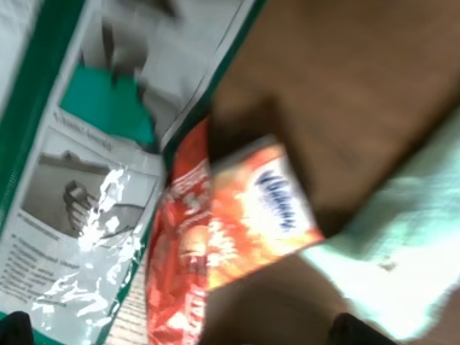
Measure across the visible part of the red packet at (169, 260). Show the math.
True size ≈ 2.5 cm
Edges: (150, 259), (205, 262)
Size in pixels = √((205 − 150)² + (262 − 259)²) = 55 px
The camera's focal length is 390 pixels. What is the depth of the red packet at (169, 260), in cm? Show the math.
Distance = focal length × true size ÷ size in pixels = 390 × 2.5 ÷ 55 = 17.7 cm
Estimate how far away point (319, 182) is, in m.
0.20
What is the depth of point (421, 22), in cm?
17.9
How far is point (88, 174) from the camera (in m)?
0.16
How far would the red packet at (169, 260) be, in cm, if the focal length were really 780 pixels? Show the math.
Distance = focal length × true size ÷ size in pixels = 780 × 2.5 ÷ 55 = 35.5 cm
